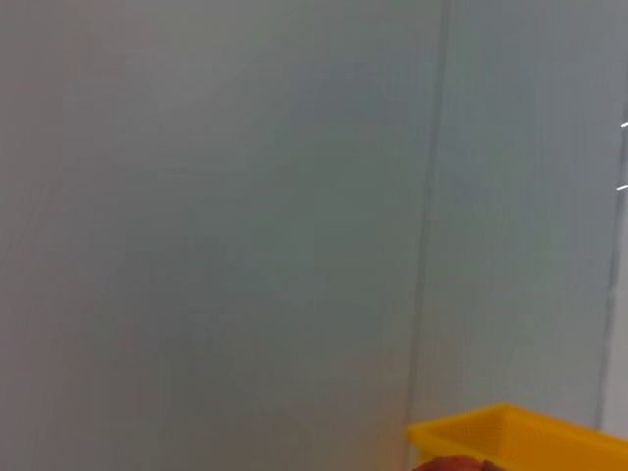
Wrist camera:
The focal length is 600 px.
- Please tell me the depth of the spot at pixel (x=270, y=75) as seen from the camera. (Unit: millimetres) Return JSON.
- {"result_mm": 381}
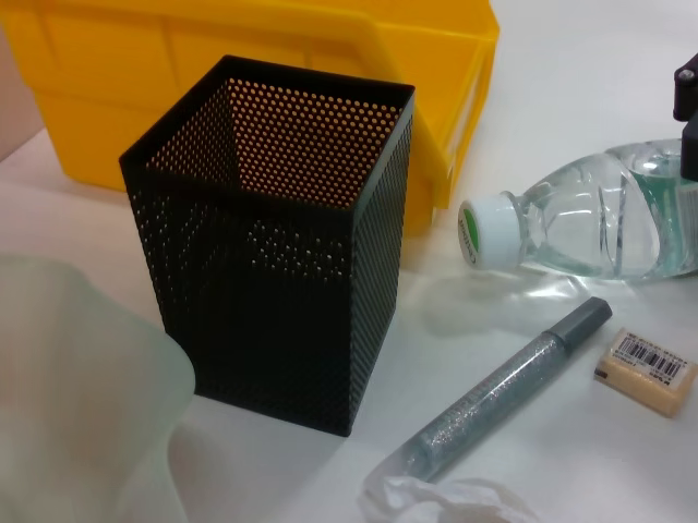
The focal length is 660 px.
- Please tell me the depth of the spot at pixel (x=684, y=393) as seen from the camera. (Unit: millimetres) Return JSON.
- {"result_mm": 250}
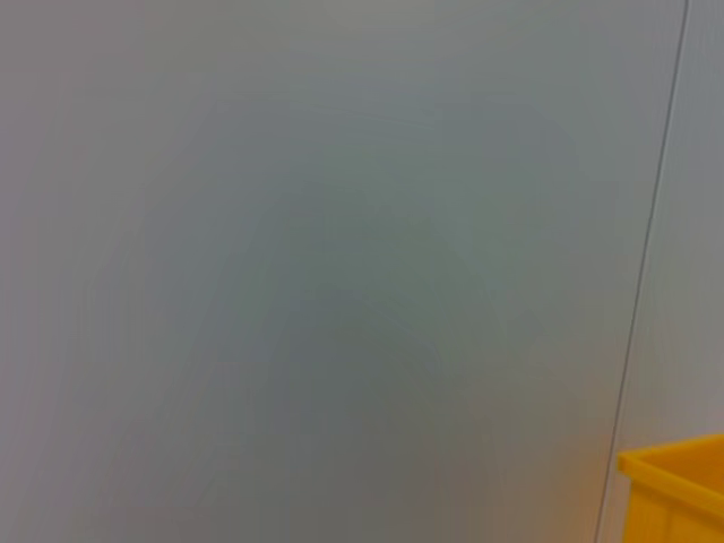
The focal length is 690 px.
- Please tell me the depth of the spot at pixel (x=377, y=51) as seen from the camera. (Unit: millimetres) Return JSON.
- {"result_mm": 319}
